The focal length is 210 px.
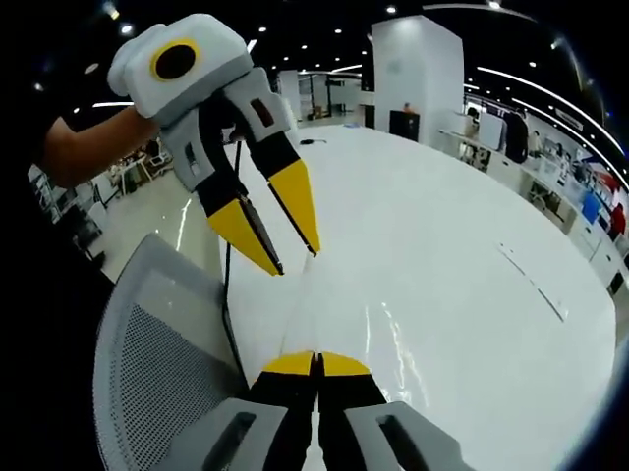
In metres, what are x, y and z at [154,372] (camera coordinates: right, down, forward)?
(-0.175, 0.131, 0.150)

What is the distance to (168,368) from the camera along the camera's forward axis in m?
0.17

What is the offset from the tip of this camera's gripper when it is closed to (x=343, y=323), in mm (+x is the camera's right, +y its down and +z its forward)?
(29, 44, 153)

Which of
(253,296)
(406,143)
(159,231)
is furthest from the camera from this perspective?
(159,231)

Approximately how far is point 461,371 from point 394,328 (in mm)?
124

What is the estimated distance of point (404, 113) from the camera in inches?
78.33

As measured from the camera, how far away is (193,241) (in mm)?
1934

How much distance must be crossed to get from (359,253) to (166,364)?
355 mm

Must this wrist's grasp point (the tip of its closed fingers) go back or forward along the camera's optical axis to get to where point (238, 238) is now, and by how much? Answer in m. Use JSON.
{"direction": "back", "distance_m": 0.022}

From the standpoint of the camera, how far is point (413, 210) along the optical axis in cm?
48.7

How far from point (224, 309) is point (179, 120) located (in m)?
0.30

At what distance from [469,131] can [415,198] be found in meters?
2.31

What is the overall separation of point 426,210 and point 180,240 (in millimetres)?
2307

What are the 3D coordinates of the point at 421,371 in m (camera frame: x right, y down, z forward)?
(0.138, 0.154, 0.214)

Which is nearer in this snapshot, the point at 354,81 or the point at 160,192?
the point at 160,192

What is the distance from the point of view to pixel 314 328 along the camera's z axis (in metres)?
0.28

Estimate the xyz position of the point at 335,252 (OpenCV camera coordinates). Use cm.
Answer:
(3.9, 0.0, 38.8)

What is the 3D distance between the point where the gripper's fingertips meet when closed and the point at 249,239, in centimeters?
8.0

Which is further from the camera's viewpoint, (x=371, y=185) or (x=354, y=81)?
(x=354, y=81)

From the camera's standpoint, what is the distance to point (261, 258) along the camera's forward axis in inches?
4.28

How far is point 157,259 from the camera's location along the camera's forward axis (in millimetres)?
248

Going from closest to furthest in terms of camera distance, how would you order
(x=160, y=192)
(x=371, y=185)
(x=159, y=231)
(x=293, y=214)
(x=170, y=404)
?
(x=293, y=214), (x=170, y=404), (x=371, y=185), (x=159, y=231), (x=160, y=192)

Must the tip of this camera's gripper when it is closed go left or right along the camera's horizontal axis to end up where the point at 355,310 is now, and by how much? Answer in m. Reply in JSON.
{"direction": "right", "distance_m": 0.048}

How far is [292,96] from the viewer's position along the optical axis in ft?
15.84

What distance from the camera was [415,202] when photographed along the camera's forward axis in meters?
0.52

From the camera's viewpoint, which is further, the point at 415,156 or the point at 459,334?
the point at 415,156

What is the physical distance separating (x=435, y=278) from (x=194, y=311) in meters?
0.40
